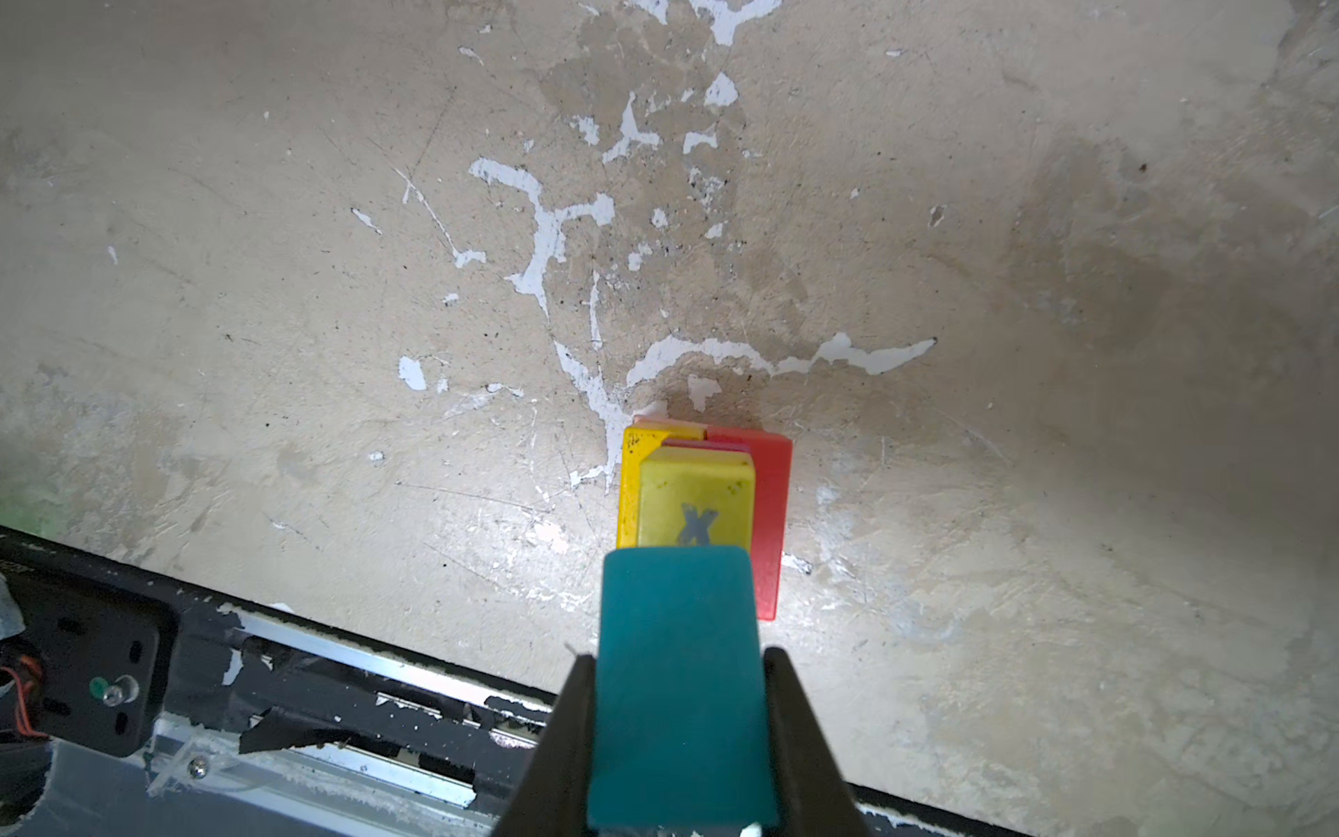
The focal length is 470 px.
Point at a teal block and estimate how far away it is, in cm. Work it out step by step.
Pixel: (681, 759)
Opposite edges: (596, 688), (764, 686)
Size in pixels = sqrt((764 - 596)^2 + (688 - 686)^2) = 168 px
Real size ≈ 2.9 cm
Distance = focal length * real size / size in pixels = 470 * 2.9 / 168 = 8.1 cm
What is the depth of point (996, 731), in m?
0.22
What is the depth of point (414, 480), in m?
0.23
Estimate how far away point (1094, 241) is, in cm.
21.0
